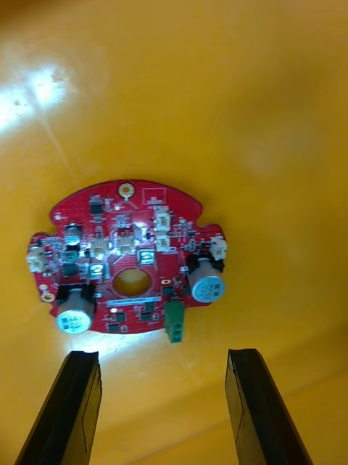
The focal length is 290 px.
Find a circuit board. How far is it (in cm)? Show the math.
Location: (130, 258)
Edge pixels: (27, 250), (224, 267)
Span in the image = √((224 - 27)² + (267 - 250)²) = 198 px
Physical span ≈ 8.9 cm
Distance = focal length · physical span / span in the image = 290 · 8.9 / 198 = 13.0 cm
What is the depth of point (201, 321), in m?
0.167
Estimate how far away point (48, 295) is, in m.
0.139
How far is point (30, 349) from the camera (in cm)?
15.9
